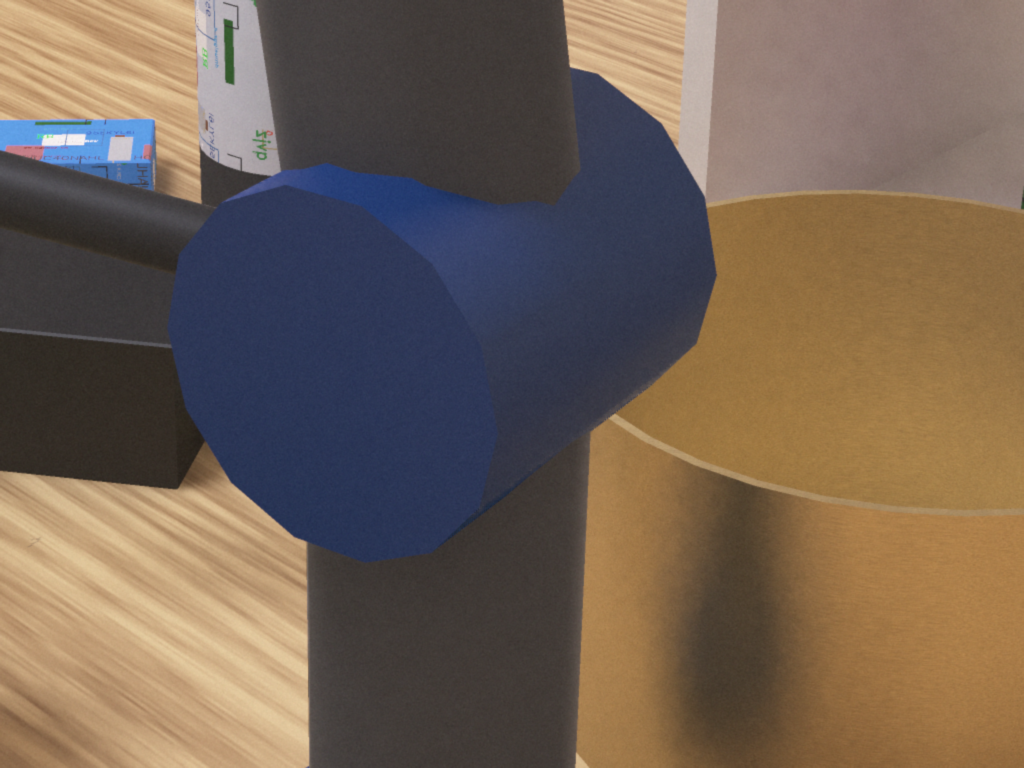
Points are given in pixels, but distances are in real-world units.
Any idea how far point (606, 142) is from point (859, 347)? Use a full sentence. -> A straight line from point (606, 142) to point (859, 347) would be 11.3 in long.
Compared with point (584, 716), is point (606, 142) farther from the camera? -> No
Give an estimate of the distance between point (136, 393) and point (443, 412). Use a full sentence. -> Point (136, 393) and point (443, 412) sit about 13.6 in from each other.
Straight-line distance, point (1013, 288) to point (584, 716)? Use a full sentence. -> The distance of point (1013, 288) from point (584, 716) is about 7.9 in.
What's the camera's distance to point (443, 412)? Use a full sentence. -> Measured from the camera, point (443, 412) is 20.6 in away.
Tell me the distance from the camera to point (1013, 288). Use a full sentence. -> The depth at point (1013, 288) is 31.9 in.
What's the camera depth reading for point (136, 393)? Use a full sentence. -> Measured from the camera, point (136, 393) is 33.5 in away.
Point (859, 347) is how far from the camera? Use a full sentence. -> Measured from the camera, point (859, 347) is 32.8 in away.
